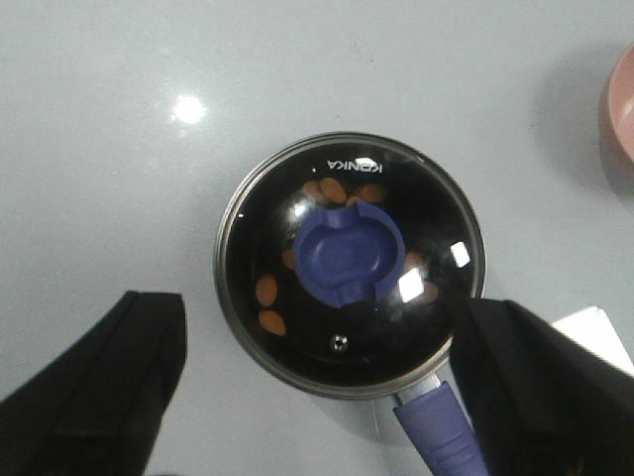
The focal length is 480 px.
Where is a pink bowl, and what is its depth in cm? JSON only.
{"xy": [617, 99], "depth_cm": 35.0}
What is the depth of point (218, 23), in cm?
43.5
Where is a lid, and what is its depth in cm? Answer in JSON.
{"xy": [349, 232], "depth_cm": 26.7}
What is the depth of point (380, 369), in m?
0.293
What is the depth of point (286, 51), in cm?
42.7
